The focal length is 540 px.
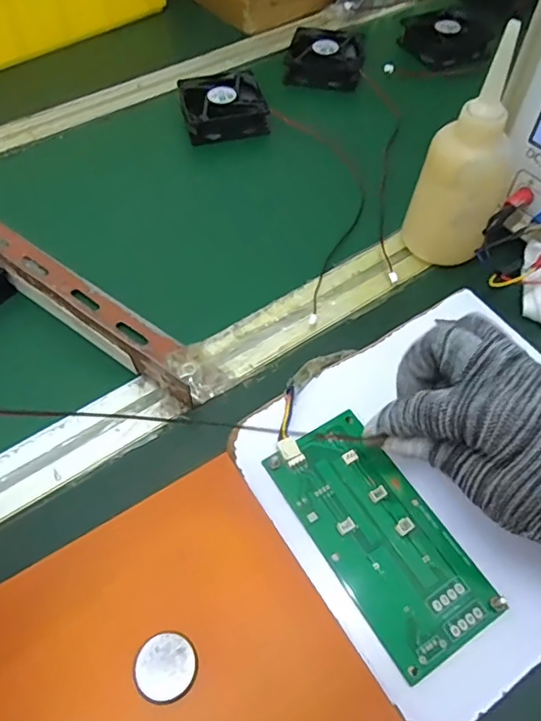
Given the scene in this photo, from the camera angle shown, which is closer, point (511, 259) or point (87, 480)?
point (87, 480)

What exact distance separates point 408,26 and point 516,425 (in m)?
0.567

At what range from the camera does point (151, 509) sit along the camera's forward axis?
30.0 cm

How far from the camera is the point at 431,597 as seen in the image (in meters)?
0.278

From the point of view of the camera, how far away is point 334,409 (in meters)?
0.340

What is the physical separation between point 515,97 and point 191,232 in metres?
0.324

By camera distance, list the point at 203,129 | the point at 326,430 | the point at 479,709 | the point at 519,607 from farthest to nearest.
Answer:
1. the point at 203,129
2. the point at 326,430
3. the point at 519,607
4. the point at 479,709

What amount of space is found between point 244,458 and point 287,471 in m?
0.027

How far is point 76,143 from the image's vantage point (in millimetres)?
541

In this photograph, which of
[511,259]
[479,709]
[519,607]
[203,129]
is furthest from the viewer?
[203,129]

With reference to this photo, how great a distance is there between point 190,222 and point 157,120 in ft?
0.346

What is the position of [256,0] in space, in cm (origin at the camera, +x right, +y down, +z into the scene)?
(-1.5, -40.9, 61.6)

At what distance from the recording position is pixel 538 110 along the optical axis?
37.2 centimetres

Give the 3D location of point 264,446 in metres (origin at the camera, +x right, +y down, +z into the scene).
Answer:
(-0.003, 0.052, 0.326)

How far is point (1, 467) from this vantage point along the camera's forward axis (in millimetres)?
338

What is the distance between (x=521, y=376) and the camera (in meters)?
0.250

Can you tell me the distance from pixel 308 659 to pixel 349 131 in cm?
46.8

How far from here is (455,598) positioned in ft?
0.915

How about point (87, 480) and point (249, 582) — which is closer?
point (249, 582)

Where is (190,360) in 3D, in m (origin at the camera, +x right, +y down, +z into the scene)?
(-0.055, 0.000, 0.372)

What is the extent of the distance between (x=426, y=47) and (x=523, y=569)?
565 millimetres

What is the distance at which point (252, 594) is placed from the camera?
0.279 meters

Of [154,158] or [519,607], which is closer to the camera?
[519,607]
